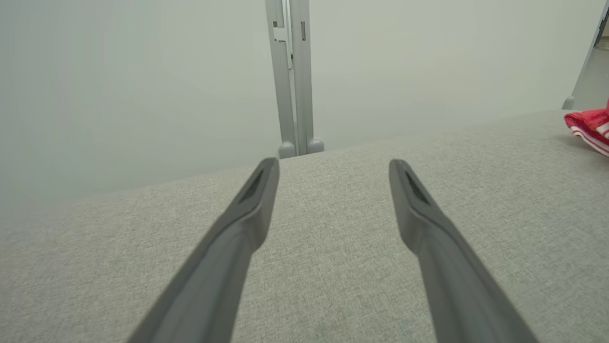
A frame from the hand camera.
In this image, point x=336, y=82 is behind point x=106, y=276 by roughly 39.7 centimeters.
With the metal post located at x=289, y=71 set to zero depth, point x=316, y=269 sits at -37.7 centimeters.
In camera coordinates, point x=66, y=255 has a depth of 23.0 centimeters.
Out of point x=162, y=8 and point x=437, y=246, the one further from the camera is point x=162, y=8.
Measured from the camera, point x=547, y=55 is 71.5 centimeters away.
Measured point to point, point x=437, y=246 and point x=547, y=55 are 100.0 centimeters apart.
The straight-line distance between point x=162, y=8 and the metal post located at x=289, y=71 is 24.9 centimeters.
